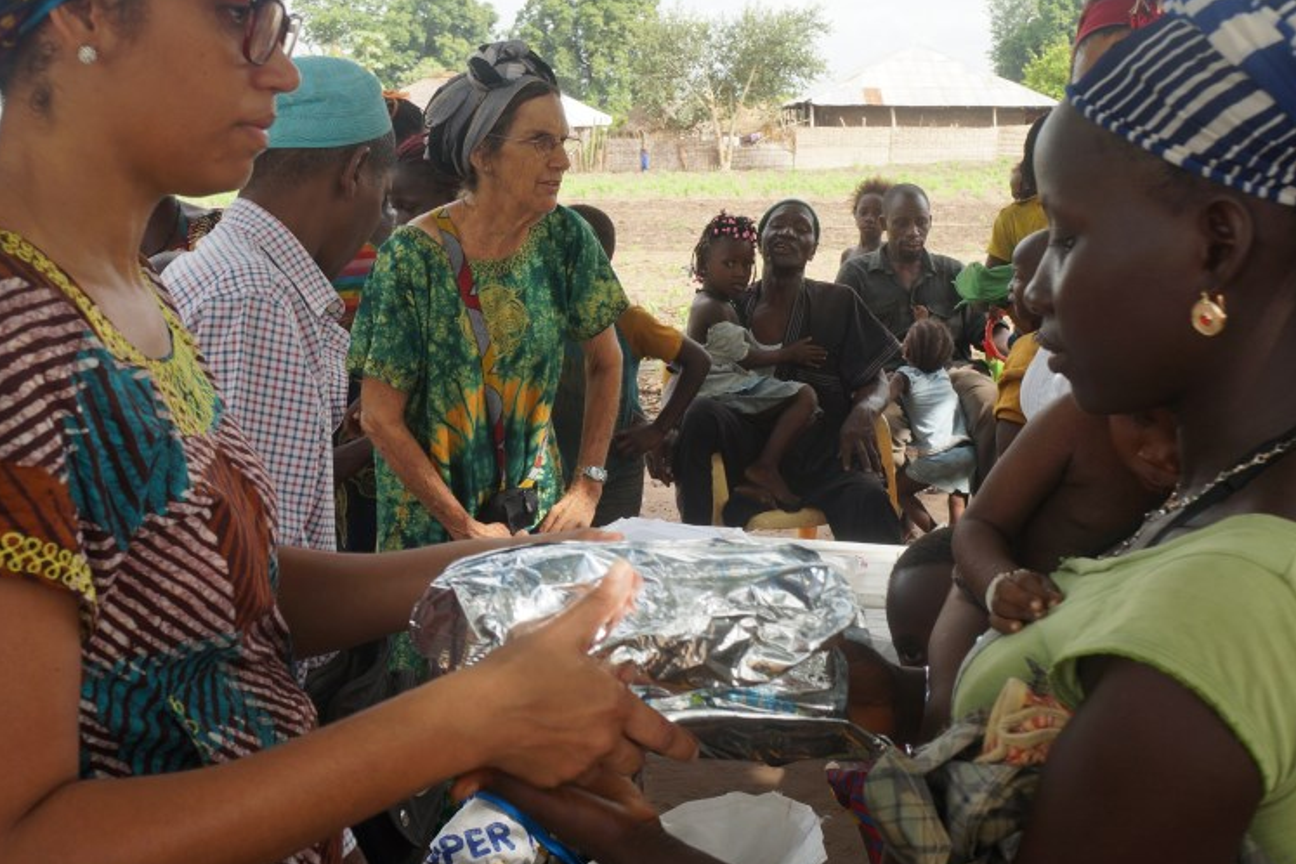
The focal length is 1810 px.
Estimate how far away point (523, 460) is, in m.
2.451
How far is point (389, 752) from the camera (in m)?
1.102
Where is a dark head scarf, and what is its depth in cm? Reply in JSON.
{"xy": [483, 99], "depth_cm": 246.7}
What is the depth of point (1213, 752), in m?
1.079
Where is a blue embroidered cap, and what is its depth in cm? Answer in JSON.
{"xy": [328, 106], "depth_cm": 212.2}
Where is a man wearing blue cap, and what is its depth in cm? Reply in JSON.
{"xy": [292, 285], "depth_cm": 194.7}
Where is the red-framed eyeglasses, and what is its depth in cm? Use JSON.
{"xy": [259, 13], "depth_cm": 121.9}
